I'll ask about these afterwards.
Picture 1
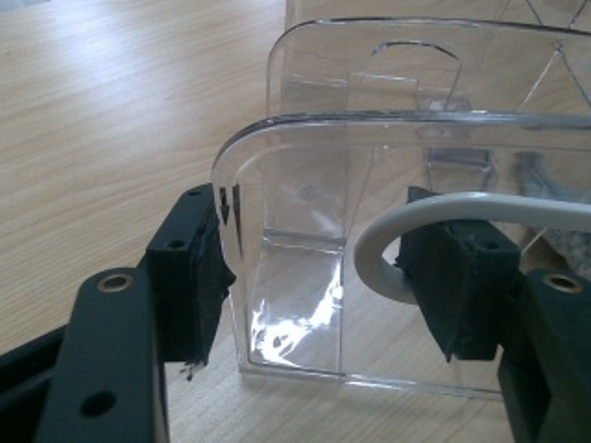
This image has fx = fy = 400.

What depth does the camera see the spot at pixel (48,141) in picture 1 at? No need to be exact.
around 27 centimeters
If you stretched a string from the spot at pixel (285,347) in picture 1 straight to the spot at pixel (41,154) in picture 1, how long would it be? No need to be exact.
around 21 centimeters
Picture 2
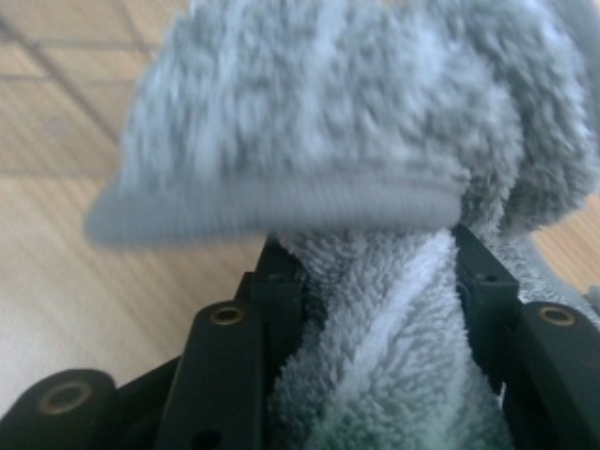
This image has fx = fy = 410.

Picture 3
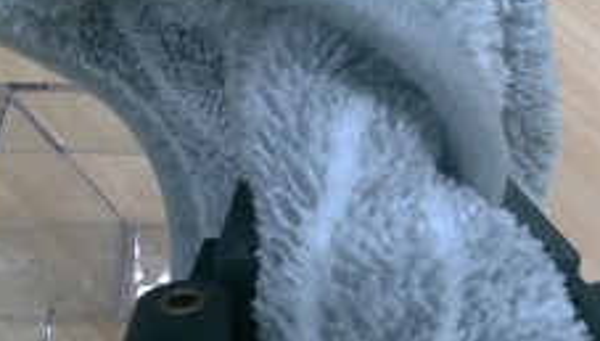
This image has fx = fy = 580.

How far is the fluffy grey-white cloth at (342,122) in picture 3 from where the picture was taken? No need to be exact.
around 8 centimeters
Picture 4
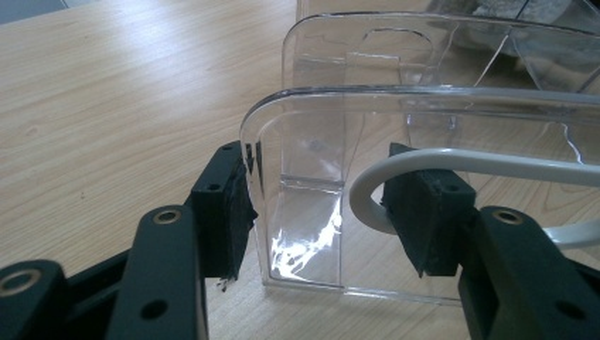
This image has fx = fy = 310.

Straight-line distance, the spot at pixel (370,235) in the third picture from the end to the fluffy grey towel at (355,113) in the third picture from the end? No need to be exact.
around 2 centimeters
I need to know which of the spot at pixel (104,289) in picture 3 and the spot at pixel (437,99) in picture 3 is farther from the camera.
the spot at pixel (104,289) in picture 3
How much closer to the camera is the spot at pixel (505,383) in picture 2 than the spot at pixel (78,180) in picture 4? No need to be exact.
16 centimeters
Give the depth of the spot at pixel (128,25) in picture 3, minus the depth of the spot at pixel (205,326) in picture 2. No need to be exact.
3 centimeters
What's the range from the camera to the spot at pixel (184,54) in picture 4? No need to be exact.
around 32 centimeters
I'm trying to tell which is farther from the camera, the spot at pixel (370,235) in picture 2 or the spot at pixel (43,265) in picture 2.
the spot at pixel (43,265) in picture 2
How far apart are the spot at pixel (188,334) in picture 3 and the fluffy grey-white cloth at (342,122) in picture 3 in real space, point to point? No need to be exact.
around 3 centimeters
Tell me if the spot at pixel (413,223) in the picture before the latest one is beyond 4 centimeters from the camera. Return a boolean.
true
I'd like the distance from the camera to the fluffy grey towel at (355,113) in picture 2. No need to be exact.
around 7 centimeters
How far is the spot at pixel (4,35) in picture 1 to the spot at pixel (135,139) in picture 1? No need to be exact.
around 19 centimeters
